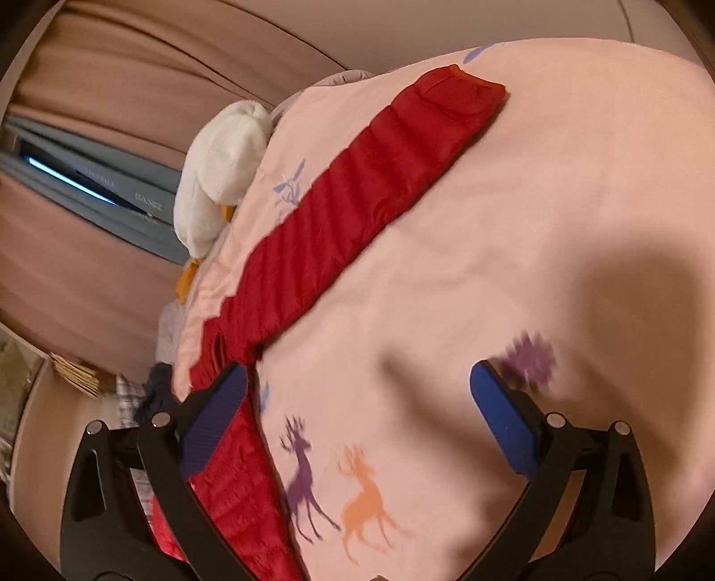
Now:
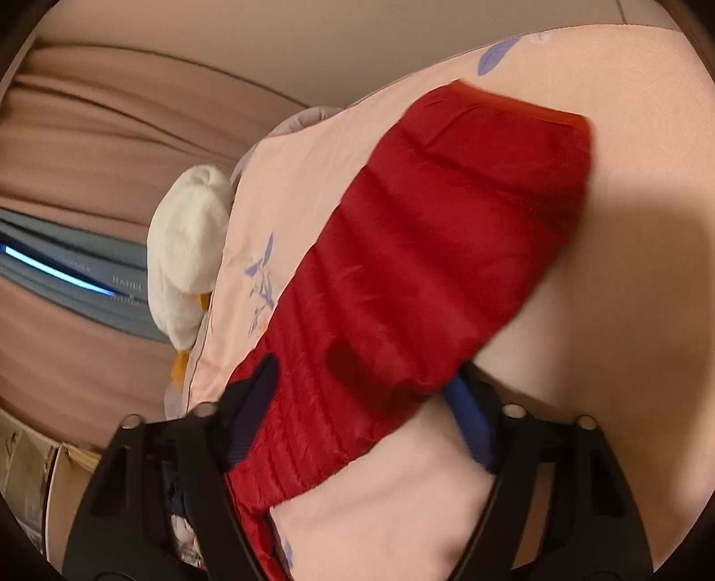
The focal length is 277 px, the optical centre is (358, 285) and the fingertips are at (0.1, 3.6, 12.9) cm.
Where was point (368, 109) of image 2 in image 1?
[397, 75]
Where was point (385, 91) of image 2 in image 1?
[411, 65]
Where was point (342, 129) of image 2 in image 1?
[377, 86]
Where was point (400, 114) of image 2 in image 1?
[416, 78]
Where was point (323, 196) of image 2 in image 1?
[355, 125]
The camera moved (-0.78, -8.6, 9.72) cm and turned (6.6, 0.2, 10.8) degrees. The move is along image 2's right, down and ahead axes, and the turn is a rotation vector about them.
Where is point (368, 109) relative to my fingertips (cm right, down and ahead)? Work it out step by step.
Same point in image 1: (397, 75)
Lens distortion: too large to triangulate
Depth ~ 23.2 cm
Right of the camera ~ 1.0 cm
Down from the camera ~ -17.2 cm
From the fingertips = (right, down, depth) - fingertips = (1.0, -17.2, 23.2) - (0.1, 3.6, 12.9) = (0.9, -20.8, 10.3) cm
Would the fingertips close on that exact spot? no
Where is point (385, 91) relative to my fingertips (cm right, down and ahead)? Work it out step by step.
Same point in image 1: (411, 65)
Lens distortion: too large to triangulate
Depth ~ 21.0 cm
Right of the camera ~ 2.5 cm
Down from the camera ~ -18.0 cm
From the fingertips = (right, down, depth) - fingertips = (2.5, -18.0, 21.0) - (0.1, 3.6, 12.9) = (2.4, -21.6, 8.1) cm
Would the fingertips close on that exact spot? no
